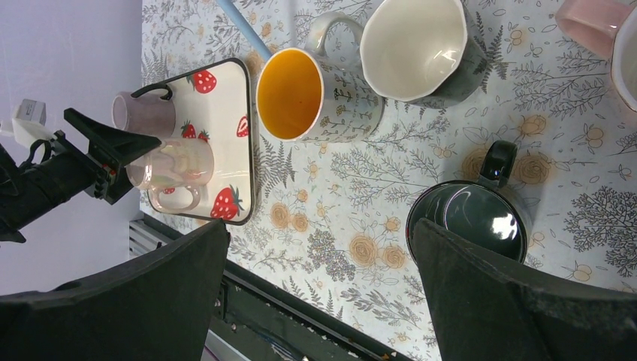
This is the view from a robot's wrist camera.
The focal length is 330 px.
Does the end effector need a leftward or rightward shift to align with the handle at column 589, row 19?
right
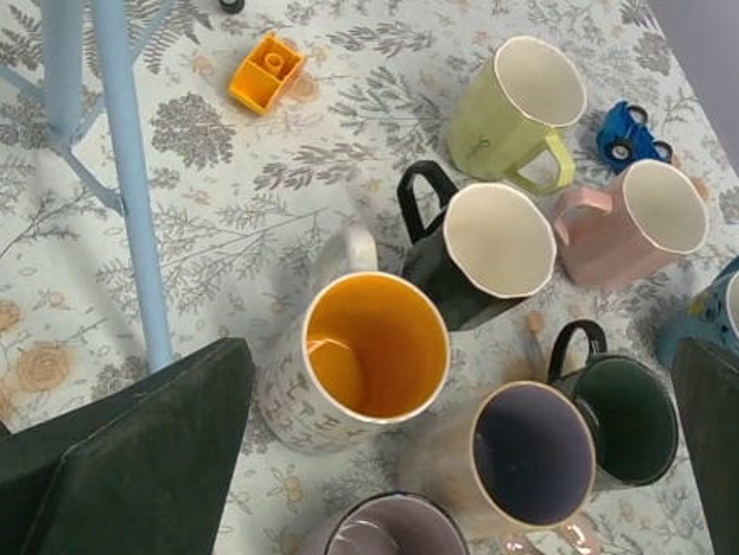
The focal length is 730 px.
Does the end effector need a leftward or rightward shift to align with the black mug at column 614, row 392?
right
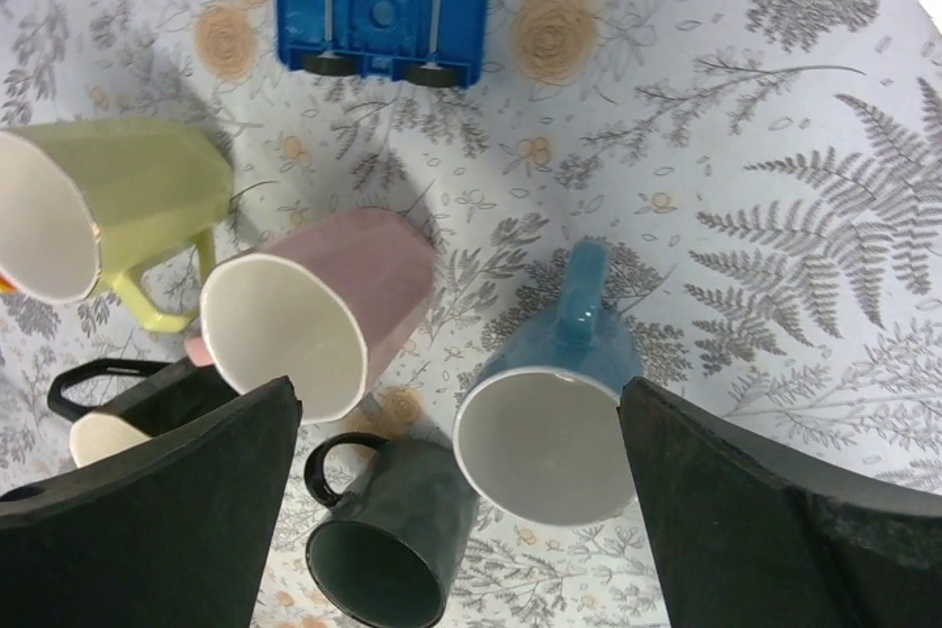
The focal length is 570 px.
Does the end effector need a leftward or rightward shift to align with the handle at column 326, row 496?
left
